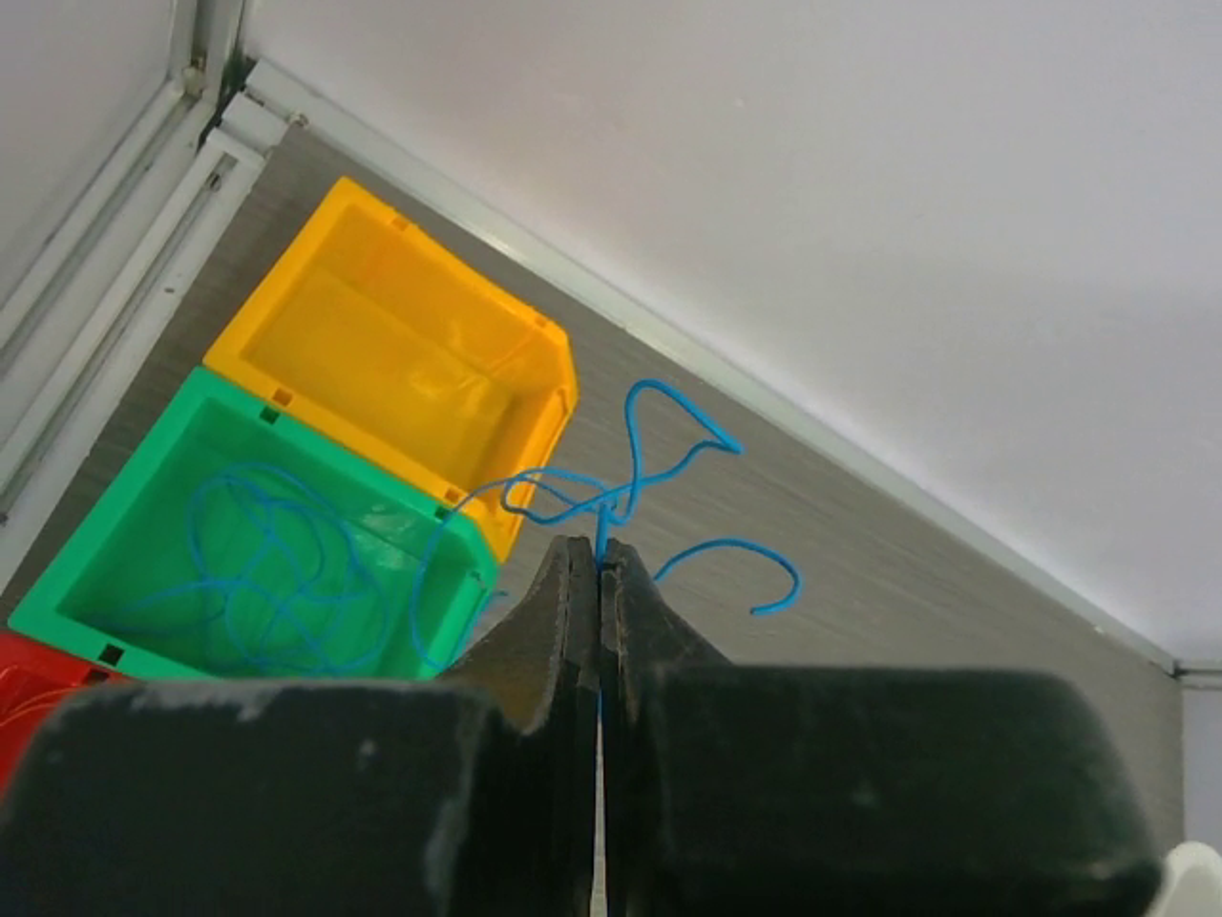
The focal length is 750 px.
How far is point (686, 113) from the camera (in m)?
0.406
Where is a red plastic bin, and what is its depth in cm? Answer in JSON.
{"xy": [41, 677], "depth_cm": 27.2}
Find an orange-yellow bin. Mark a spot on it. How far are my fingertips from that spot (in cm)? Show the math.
Where the fingertips would meet: pixel (596, 554), depth: about 14.9 cm
Orange-yellow bin: pixel (371, 335), depth: about 43.8 cm
Ahead = object depth - fingertip depth = 43.8 - 14.9 = 28.9 cm
Right of the fingertips: about -13.8 cm
Down from the fingertips: about -9.3 cm
Total distance = sqrt(ahead^2 + right^2 + down^2) = sqrt(28.9^2 + (-13.8)^2 + (-9.3)^2) = 33.3 cm
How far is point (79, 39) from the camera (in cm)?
30.6
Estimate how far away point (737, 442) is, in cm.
58.5
